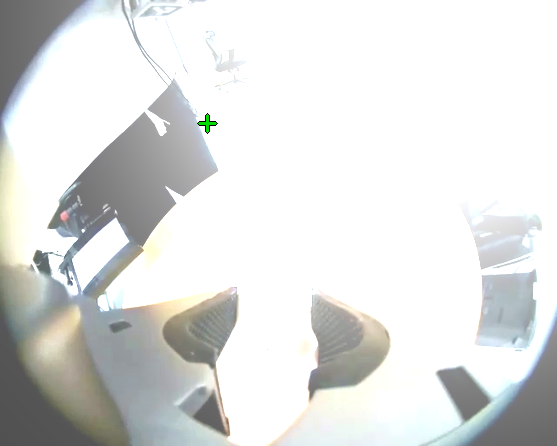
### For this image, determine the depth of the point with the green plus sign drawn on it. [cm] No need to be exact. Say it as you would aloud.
one hundred thirty-nine centimetres

